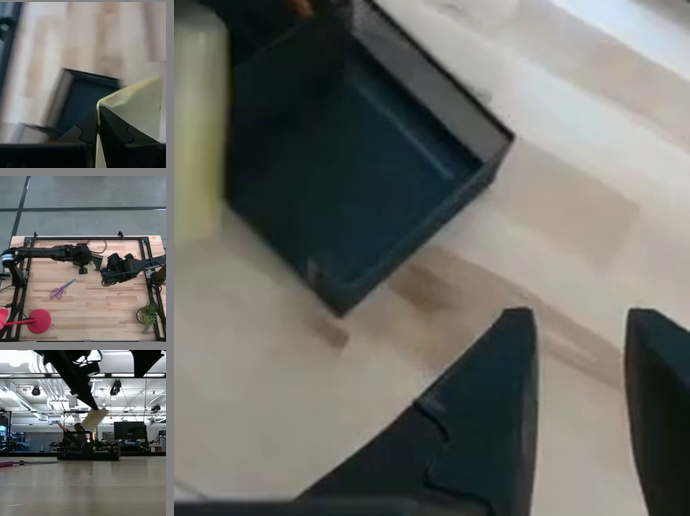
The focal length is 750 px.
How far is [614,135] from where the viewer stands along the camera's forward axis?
396 millimetres

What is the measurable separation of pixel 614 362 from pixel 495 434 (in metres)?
0.302

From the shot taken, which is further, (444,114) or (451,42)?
(451,42)

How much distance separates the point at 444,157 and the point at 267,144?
85 millimetres

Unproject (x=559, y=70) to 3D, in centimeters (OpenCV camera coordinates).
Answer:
(7.1, -10.3, 40.5)

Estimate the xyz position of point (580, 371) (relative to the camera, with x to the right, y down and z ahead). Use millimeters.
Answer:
(71, 54, 355)

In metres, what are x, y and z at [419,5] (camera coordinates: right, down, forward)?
(-0.006, -0.137, 0.407)

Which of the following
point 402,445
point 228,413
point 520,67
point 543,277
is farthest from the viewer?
point 520,67

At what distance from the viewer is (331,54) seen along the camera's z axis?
0.376m

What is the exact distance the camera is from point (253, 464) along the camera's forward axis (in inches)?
12.93

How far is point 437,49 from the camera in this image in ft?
1.313

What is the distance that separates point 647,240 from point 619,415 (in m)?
0.091

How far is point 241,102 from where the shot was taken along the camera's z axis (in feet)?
1.139

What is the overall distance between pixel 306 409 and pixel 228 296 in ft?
0.201

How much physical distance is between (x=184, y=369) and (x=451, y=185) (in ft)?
0.481

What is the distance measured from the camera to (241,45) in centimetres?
35.0

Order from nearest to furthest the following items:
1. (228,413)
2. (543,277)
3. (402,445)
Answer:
(402,445) → (228,413) → (543,277)

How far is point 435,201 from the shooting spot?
1.221 ft

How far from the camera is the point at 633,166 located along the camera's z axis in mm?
392

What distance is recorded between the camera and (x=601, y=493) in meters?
0.338

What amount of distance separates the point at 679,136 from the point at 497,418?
0.362 metres

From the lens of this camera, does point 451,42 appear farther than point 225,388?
Yes
